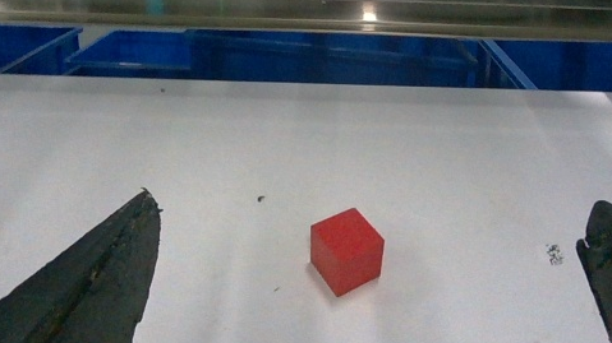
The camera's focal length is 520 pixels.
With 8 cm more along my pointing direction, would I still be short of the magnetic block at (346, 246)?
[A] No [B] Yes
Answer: B
